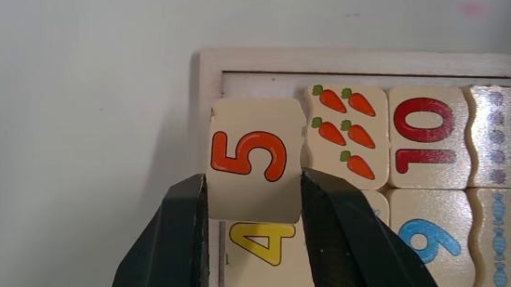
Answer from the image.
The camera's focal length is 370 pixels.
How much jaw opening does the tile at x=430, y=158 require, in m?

0.025 metres

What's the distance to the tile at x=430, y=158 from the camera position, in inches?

4.8 inches

